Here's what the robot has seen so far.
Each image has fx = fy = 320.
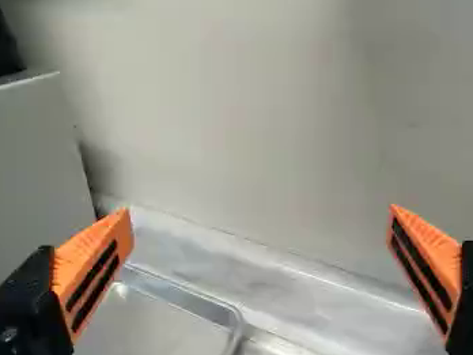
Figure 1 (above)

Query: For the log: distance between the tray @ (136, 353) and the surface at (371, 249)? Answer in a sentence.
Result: It comes to 0.318 metres.
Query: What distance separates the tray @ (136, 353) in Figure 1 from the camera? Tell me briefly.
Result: Depth: 0.442 metres.
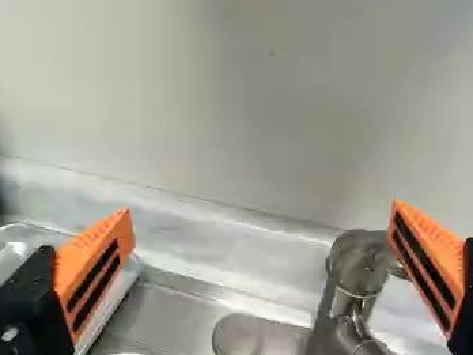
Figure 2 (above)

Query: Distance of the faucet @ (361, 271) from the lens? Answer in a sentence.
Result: I'd say 0.251 metres.
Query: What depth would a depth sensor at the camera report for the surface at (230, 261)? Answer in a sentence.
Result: That's 0.448 metres.
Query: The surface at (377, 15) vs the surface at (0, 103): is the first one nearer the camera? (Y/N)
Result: Y
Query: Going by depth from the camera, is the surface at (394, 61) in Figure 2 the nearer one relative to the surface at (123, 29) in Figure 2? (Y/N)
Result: Y
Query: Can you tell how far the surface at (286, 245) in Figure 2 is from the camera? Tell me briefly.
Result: Roughly 0.404 metres from the viewpoint.
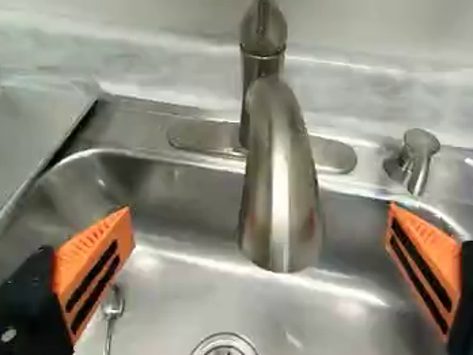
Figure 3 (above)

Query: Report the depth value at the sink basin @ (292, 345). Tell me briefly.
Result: 0.505 metres, roughly.
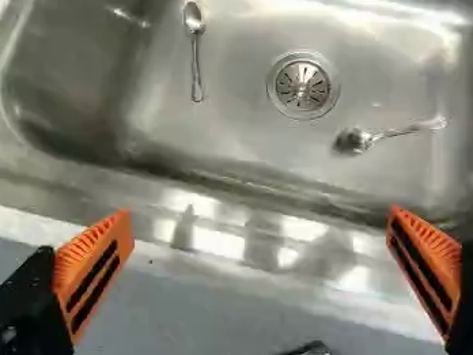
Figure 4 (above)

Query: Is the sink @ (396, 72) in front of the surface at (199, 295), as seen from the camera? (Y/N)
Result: Y
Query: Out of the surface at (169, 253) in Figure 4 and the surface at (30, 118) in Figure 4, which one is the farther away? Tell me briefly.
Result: Looks like the surface at (30, 118) in Figure 4.
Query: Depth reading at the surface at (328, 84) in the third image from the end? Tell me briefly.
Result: Somewhere near 0.291 metres.
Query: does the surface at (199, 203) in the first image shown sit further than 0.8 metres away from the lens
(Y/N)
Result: N
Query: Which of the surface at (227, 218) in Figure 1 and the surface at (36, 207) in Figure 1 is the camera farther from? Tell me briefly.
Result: Looks like the surface at (227, 218) in Figure 1.
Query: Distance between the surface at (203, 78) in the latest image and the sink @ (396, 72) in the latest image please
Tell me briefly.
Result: Best guess: 0.298 metres.
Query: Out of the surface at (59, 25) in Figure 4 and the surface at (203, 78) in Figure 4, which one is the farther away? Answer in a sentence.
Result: That's the surface at (203, 78) in Figure 4.
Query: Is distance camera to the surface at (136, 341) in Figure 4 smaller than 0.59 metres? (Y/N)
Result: N
